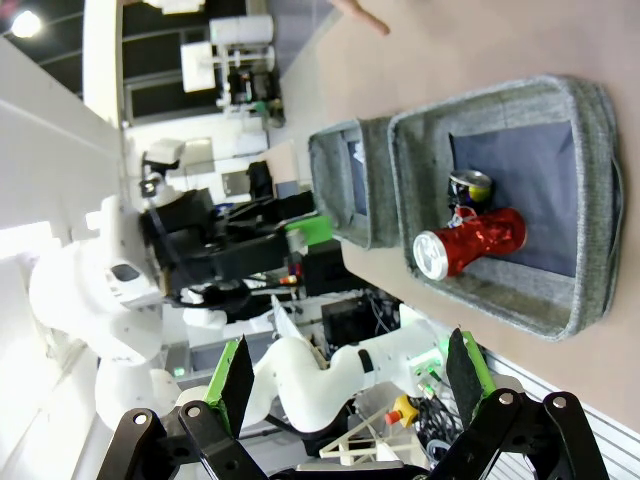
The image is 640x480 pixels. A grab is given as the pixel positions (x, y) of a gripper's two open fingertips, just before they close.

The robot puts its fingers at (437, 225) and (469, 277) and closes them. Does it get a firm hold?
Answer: Yes

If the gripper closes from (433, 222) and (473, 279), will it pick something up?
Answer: Yes

